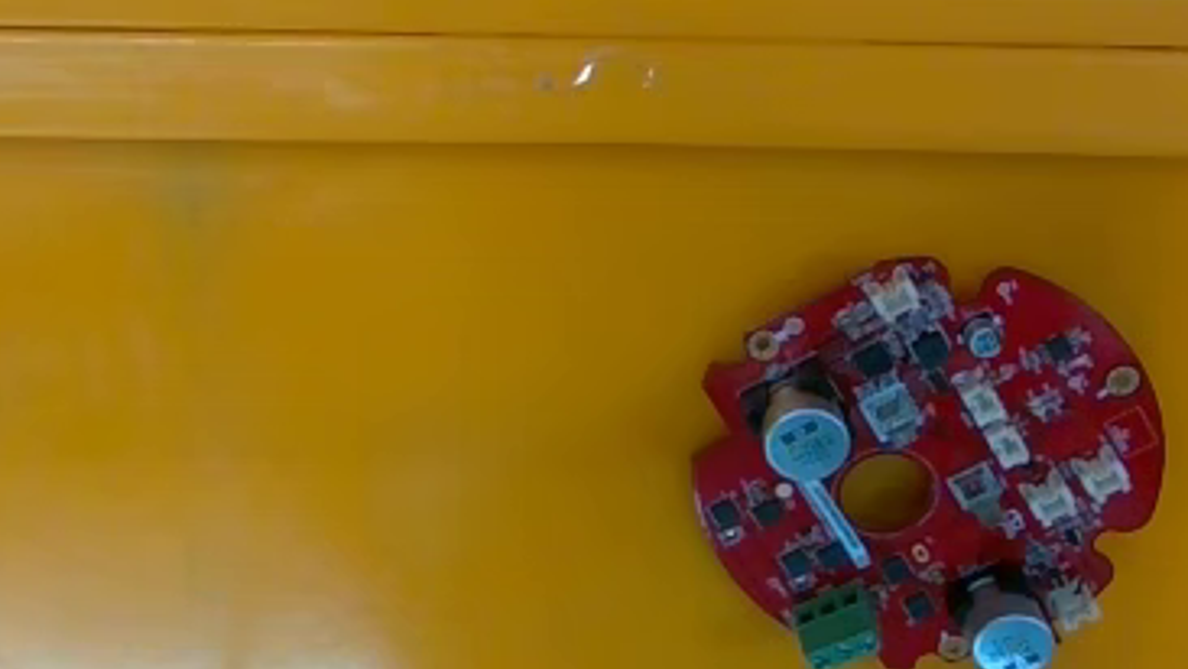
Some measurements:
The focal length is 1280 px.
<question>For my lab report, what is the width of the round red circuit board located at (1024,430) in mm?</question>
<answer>around 92 mm</answer>
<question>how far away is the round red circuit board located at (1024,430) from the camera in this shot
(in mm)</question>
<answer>around 250 mm</answer>
